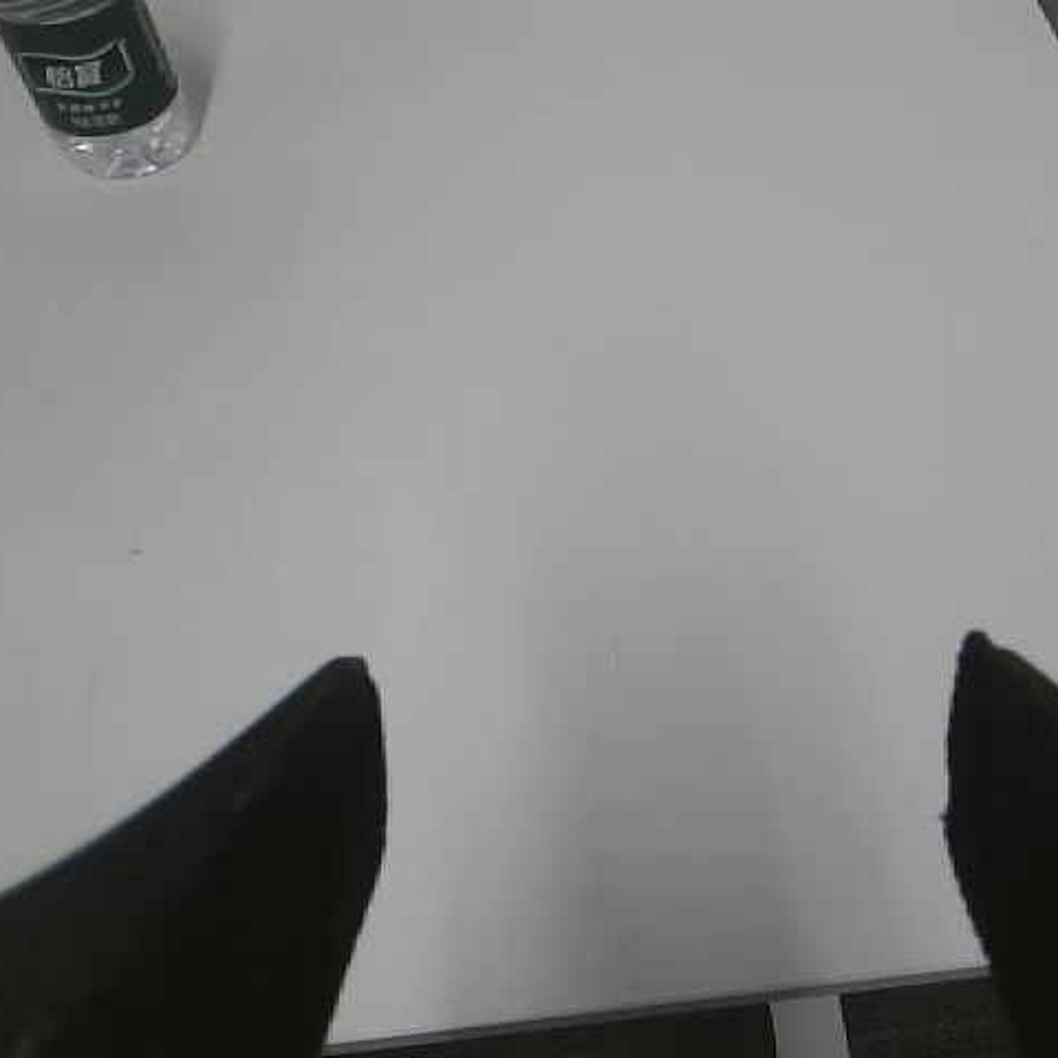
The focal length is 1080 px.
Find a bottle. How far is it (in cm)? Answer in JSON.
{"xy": [89, 56], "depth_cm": 44.4}
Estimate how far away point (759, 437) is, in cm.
42.7
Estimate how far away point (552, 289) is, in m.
0.470
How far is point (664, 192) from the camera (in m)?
0.510
